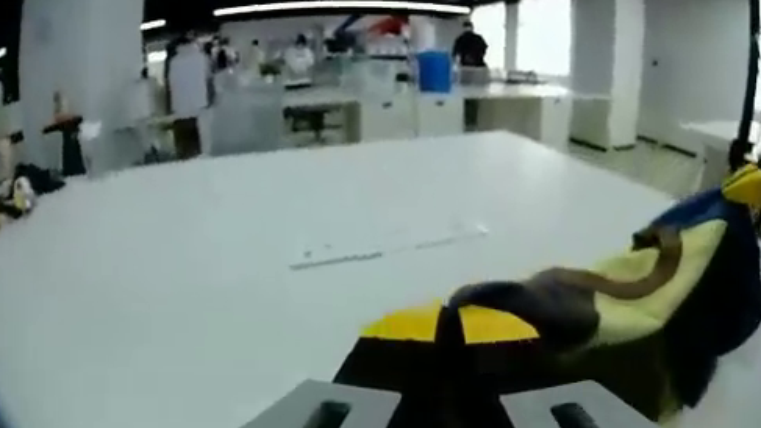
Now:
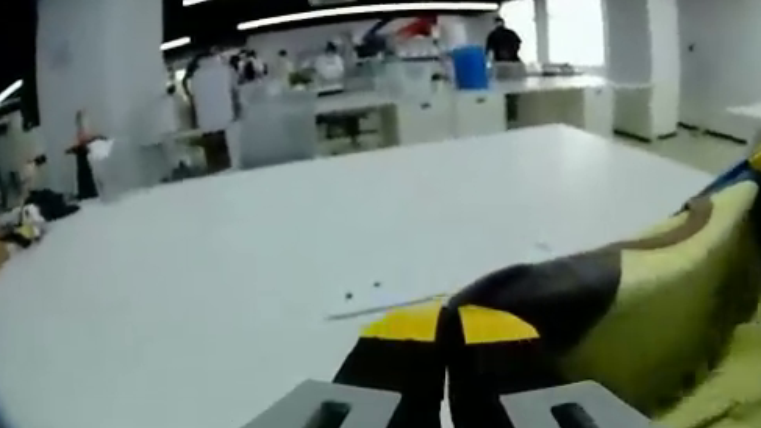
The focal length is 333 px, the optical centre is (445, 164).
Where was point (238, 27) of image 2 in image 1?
[214, 13]
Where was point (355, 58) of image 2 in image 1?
[325, 52]
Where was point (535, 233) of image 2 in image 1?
[455, 218]
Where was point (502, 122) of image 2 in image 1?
[460, 125]
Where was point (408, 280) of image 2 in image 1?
[352, 245]
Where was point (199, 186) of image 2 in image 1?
[176, 170]
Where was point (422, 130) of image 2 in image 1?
[383, 128]
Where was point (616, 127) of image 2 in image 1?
[572, 135]
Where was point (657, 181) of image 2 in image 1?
[575, 185]
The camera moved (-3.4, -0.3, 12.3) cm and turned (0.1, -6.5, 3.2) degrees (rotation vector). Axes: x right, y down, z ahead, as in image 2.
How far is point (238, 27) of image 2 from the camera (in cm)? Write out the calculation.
Same point in image 1: (214, 13)
Lens distortion: too large to triangulate
Estimated depth ≈ 502.8 cm
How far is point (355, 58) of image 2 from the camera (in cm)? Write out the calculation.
Same point in image 1: (325, 52)
Lens distortion: too large to triangulate
Estimated depth ≈ 579.1 cm
